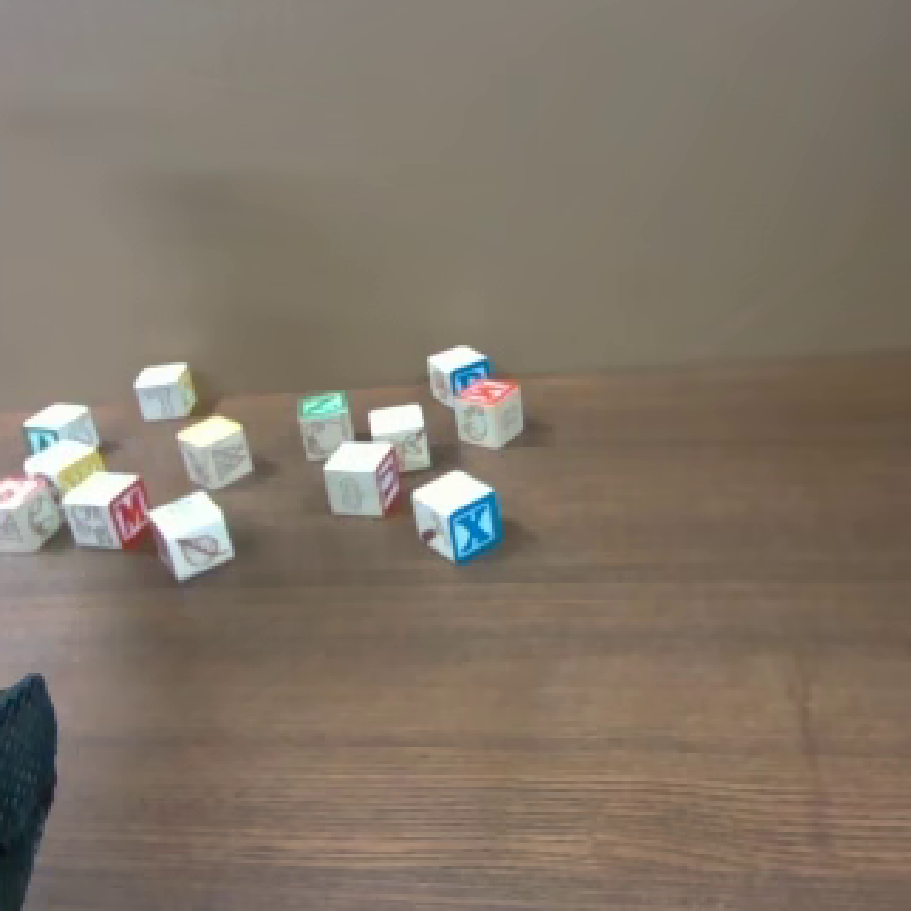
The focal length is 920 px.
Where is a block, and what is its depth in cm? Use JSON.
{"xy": [454, 502], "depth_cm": 44.7}
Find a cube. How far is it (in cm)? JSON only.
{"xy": [366, 462], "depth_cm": 49.7}
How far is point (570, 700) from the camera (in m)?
0.36
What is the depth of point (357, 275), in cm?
62.5
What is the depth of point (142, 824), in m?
0.33
